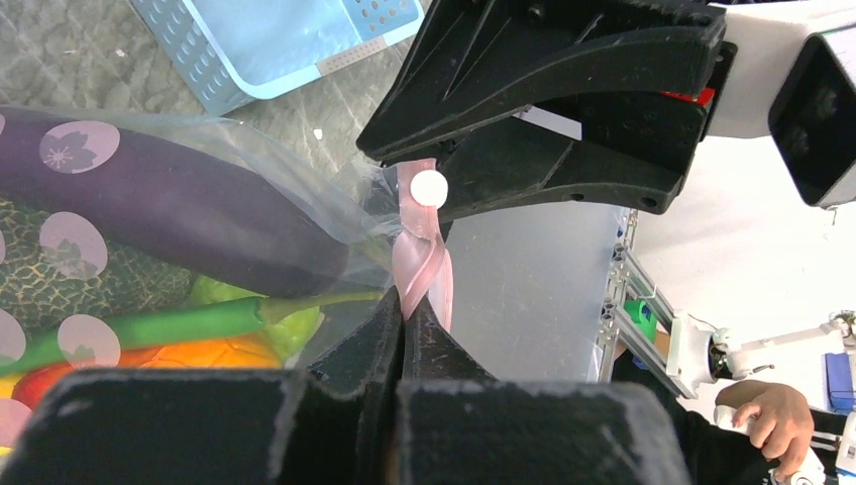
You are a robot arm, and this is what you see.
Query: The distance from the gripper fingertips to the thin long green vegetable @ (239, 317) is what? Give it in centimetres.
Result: 12.8 cm.
